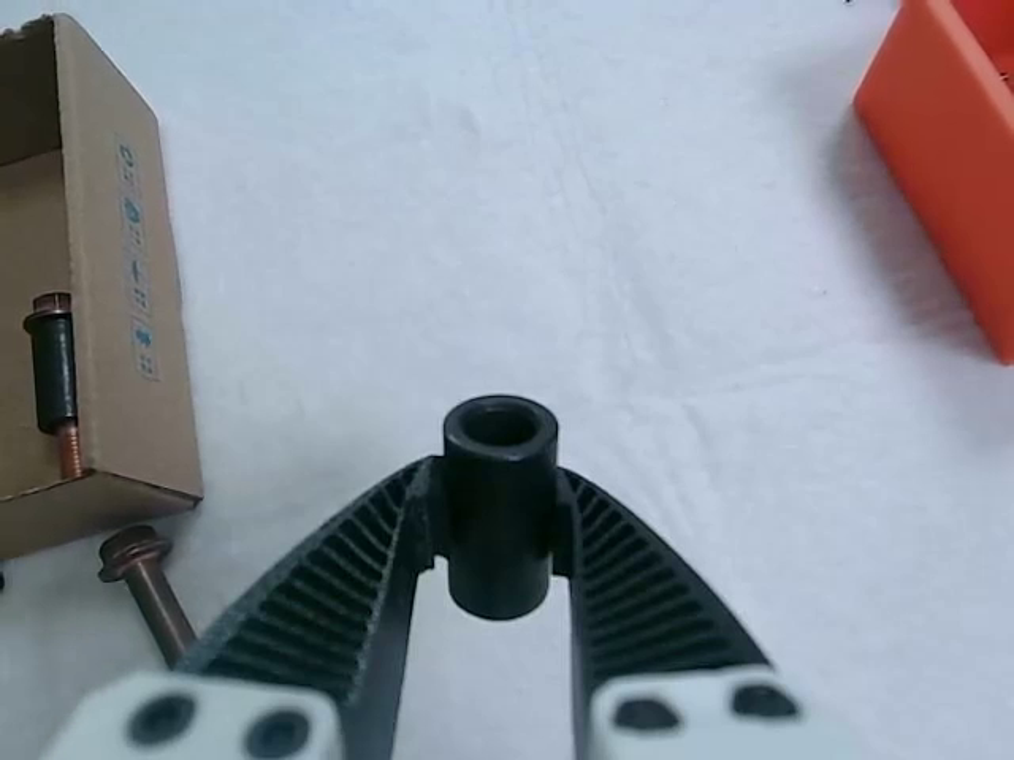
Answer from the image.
> For my lab report, what is the width of the upright black sleeve at (499, 475)?
2.0 cm.
> What's the span of the upright black sleeve at (499, 475) along its longest direction?
4.3 cm.
> How far does the camera sit from the upright black sleeve at (499, 475)?
12.2 cm.
